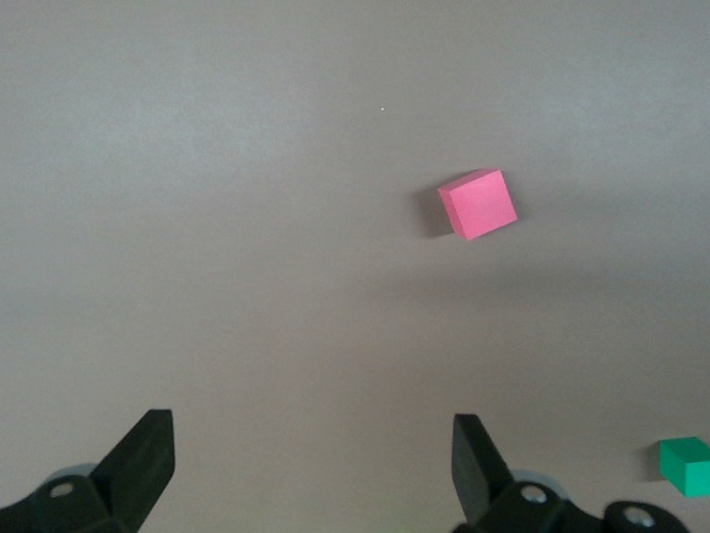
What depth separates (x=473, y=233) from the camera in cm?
52.5

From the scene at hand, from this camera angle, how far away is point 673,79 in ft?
1.802

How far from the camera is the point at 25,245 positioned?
0.577 metres

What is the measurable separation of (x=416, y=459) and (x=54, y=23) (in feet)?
2.285

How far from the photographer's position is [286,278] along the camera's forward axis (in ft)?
1.942

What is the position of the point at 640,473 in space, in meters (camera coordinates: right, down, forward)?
(0.392, 0.284, 0.660)

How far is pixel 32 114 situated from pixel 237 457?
0.501m

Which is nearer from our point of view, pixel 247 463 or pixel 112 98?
pixel 112 98

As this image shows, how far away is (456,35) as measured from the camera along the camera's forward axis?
534 millimetres

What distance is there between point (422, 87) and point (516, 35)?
12.0 centimetres

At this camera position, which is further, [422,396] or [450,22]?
[422,396]

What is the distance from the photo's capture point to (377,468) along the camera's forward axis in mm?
652

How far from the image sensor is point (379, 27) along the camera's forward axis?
0.531 m

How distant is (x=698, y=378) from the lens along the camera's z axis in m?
0.630

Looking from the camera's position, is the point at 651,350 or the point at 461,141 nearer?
the point at 461,141

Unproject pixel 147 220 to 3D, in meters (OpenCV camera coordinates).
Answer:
(-0.254, -0.056, 0.573)

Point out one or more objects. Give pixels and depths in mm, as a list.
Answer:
- red cube [478,204]: 518 mm
- green cube [690,467]: 603 mm

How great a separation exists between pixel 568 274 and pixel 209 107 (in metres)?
0.480
